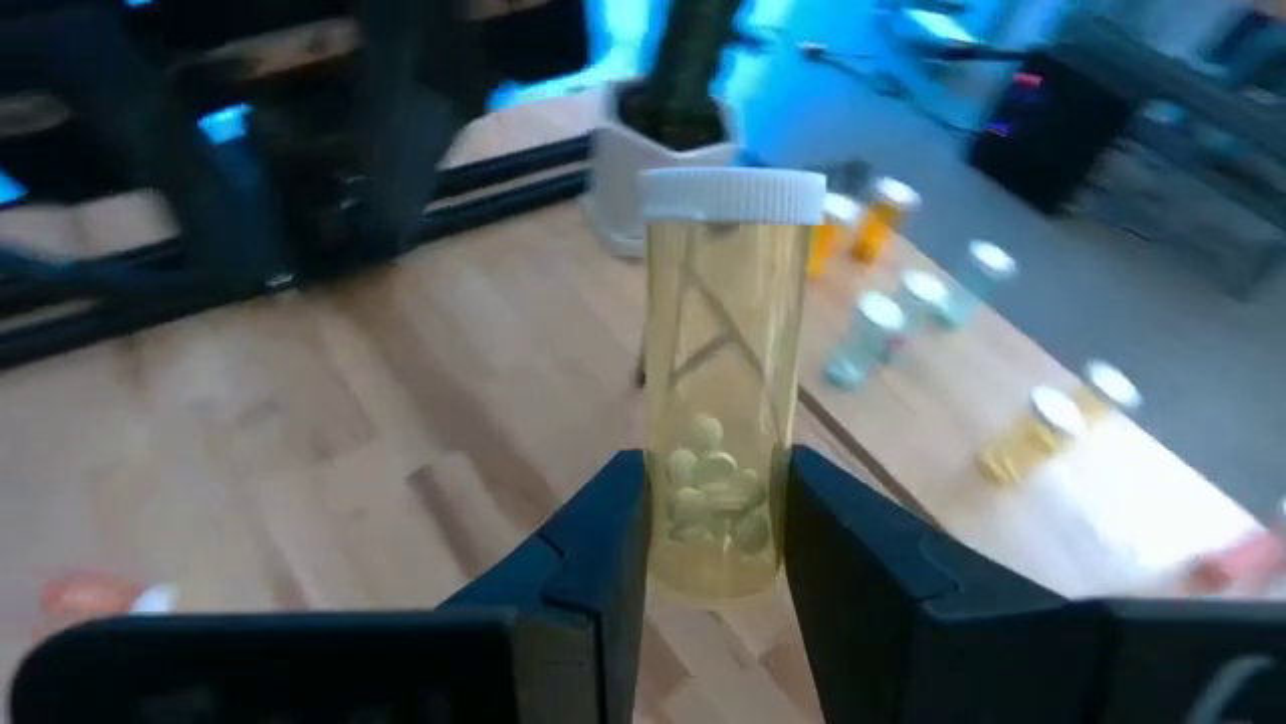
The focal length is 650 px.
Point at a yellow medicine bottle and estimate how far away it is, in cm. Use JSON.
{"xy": [724, 383], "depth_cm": 9.5}
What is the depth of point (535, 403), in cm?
53.7
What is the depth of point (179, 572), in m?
0.402
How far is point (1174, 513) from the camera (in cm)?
40.2
